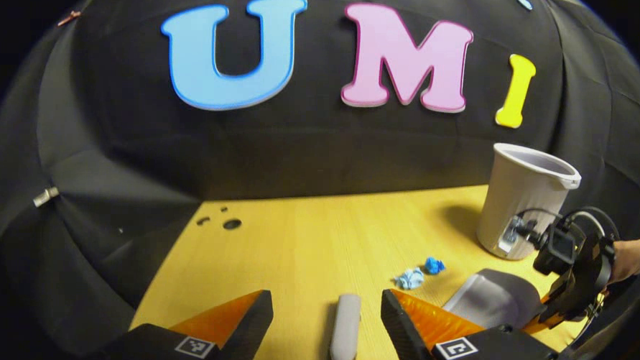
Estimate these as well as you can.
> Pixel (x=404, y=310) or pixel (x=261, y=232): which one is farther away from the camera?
Pixel (x=261, y=232).
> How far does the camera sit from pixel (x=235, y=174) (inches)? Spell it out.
Twenty-one inches.
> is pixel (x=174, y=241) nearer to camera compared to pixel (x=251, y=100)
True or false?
False.
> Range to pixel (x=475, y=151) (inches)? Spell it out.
Twenty-two inches.
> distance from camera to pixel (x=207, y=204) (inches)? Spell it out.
Twenty-six inches.
